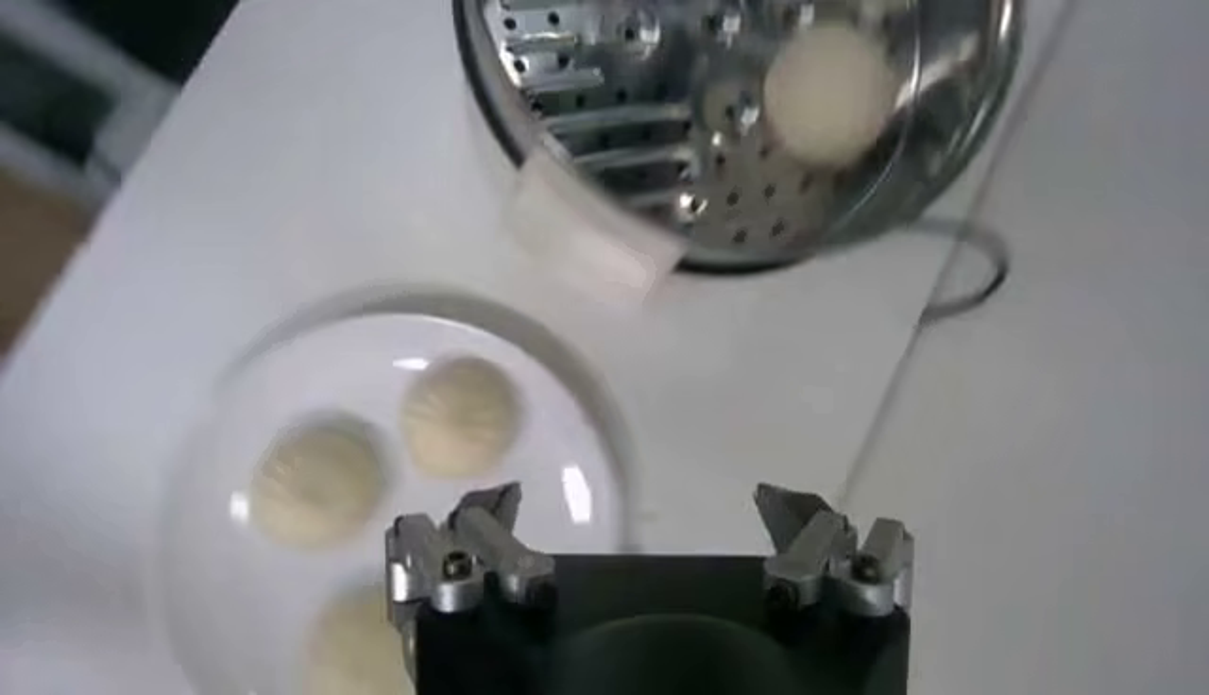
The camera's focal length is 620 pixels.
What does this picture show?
A robot gripper hovers over a white table with pale round buns on a plate and another in a metal steamer.
Hey, how wide's the baozi at column 459, row 416? I need it in meters.
0.078
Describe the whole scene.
An open gripper with metal fingers points across a white table. A white plate on the left holds pale, round buns, and a shiny metal pan with a perforated base holds another one. The view is slightly blurry.
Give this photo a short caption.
Robot gripper above pale buns
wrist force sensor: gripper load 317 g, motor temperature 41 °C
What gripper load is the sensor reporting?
317 g
